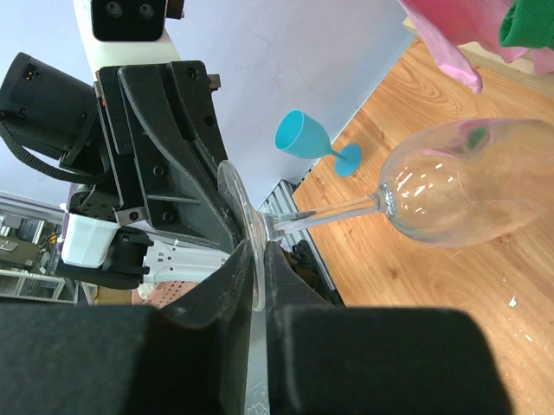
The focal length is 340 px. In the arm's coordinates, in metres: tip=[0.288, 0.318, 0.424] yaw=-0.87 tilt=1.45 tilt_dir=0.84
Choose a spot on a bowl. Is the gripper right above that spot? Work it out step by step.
Bowl: pixel (467, 181)
Going straight down, the gripper lands at: (552, 337)
Offset right in the image ≈ 0.069 m, ignoring height (the point only appears left of the landing spot because of the viewpoint)
Offset up in the image ≈ 0.029 m
Image right, in the arm's axes = (cos(yaw), sin(yaw)) = (cos(-0.87), sin(-0.87)) = (0.645, -0.764)
Image up, in the arm's axes = (-sin(yaw), cos(yaw)) = (0.764, 0.645)
Move = offset right × image right + offset up × image up = 0.069 × (0.645, -0.764) + 0.029 × (0.764, 0.645) = (0.067, -0.034) m
Goal = tip + move = (0.288, 0.318) + (0.067, -0.034) = (0.355, 0.284) m
Distance to move = √(0.067² + (-0.034)²) = 0.075 m
Lined up (within 0.02 m)? 0.075 ≥ 0.02, so no
